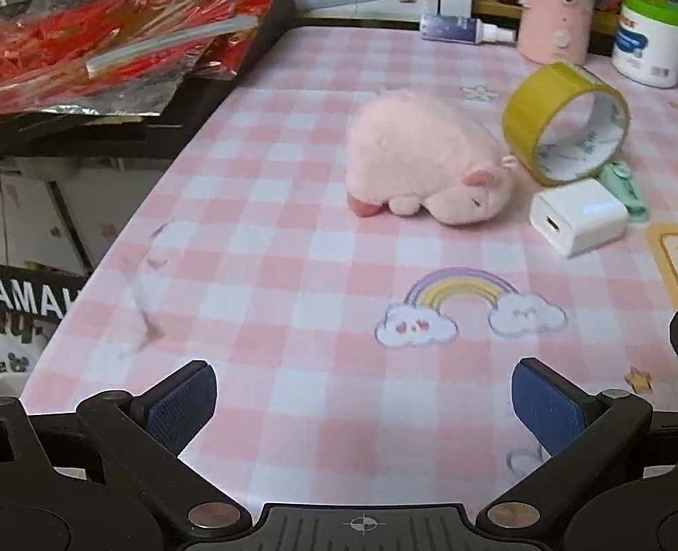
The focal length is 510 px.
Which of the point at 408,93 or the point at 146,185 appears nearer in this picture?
the point at 408,93

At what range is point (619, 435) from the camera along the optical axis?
0.078 metres

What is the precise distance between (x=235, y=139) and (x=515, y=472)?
336 millimetres

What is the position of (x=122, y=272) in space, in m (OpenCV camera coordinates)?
(-0.139, -0.001, 0.307)

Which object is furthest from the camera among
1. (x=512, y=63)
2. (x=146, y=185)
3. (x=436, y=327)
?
(x=146, y=185)

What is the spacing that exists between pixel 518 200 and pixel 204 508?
0.329 meters

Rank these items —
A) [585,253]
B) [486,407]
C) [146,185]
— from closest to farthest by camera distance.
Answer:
[486,407], [585,253], [146,185]

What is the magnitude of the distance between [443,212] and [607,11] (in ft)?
1.786

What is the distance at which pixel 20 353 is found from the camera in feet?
3.358

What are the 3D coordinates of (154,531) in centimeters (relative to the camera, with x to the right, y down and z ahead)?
(-2.4, 3.4, 5.8)

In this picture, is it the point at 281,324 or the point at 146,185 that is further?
the point at 146,185

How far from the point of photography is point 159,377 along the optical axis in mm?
252

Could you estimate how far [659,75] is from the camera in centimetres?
48.7

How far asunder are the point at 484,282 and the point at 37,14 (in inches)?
25.86

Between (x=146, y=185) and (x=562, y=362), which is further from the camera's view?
(x=146, y=185)

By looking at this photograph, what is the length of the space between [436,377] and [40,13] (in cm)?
67.2

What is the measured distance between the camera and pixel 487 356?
0.838 feet

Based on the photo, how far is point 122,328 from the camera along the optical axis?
27.4 cm

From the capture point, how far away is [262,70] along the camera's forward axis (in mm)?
523

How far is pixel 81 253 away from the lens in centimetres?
115.4

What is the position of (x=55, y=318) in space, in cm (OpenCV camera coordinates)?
(-54.6, 8.9, 87.5)

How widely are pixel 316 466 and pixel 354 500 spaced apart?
2.3cm

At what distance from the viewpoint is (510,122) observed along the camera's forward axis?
34.7 centimetres
